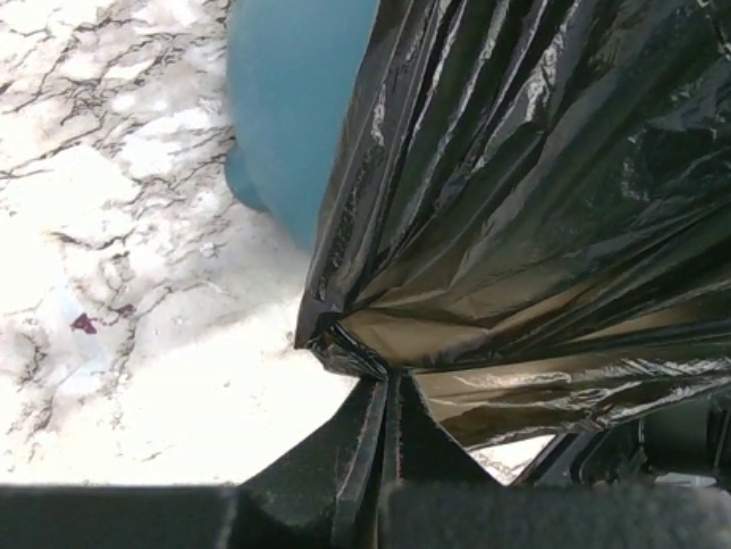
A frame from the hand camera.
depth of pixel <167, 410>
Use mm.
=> 273 mm
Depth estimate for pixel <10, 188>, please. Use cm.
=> 25.0 cm
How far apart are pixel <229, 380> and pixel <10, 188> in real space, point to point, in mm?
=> 117 mm
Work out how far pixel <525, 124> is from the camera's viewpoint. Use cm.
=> 11.1 cm
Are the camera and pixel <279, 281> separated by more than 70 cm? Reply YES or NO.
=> NO
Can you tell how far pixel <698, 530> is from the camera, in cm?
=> 3.0 cm
